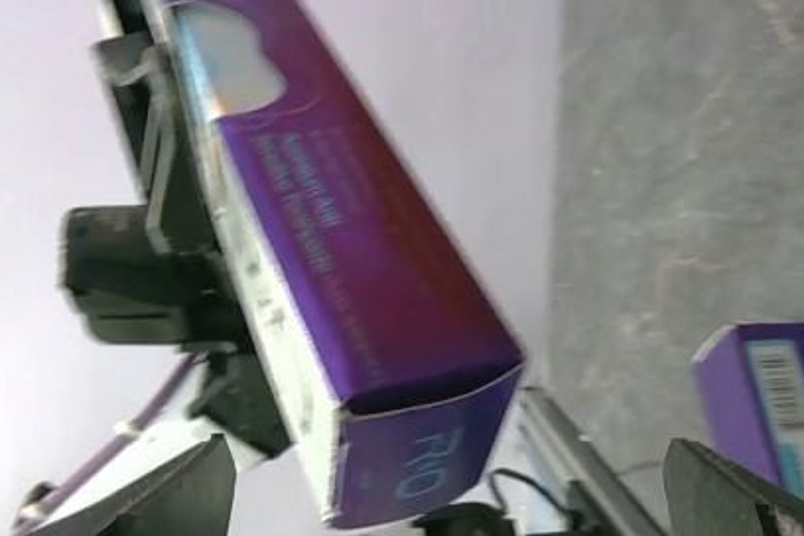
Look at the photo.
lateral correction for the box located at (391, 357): left: 1.0 cm
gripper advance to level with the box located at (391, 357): 0.7 cm
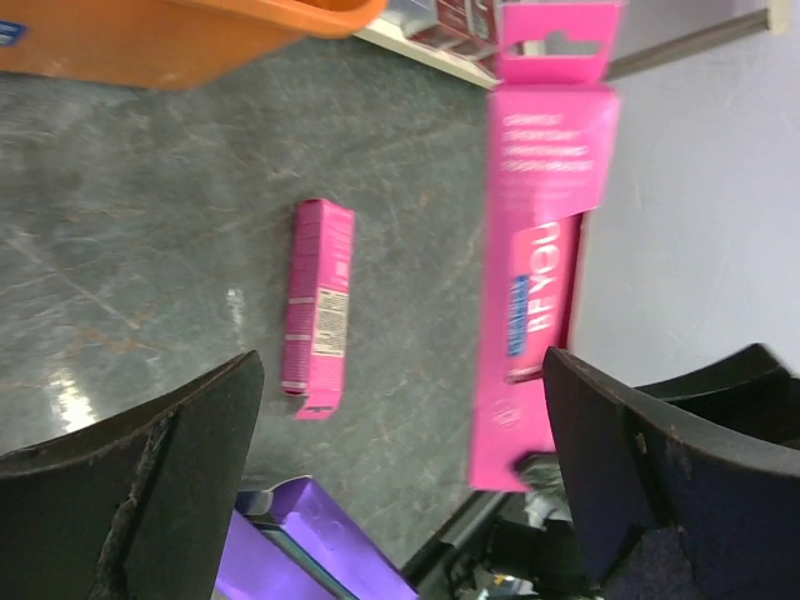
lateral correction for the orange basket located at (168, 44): left: 11.6 cm
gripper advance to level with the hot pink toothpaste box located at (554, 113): 5.5 cm
